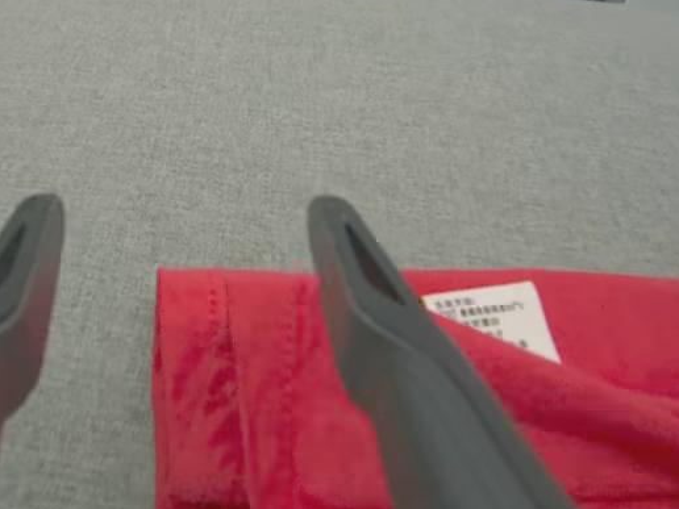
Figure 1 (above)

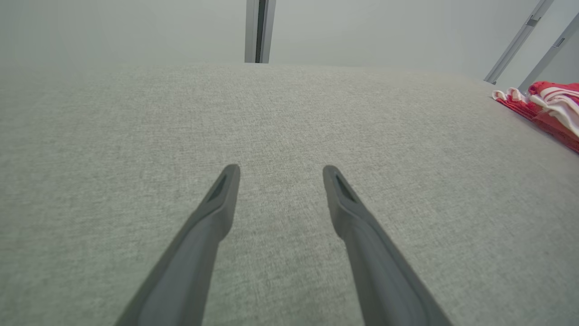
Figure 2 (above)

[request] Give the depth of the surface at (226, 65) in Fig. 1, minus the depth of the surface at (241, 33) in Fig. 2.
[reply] -276 millimeters
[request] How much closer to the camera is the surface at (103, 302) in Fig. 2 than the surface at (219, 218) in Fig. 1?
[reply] 118 millimeters
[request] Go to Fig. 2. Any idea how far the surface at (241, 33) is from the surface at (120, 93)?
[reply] 430 millimeters
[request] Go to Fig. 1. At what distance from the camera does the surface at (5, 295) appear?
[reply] 79 millimeters
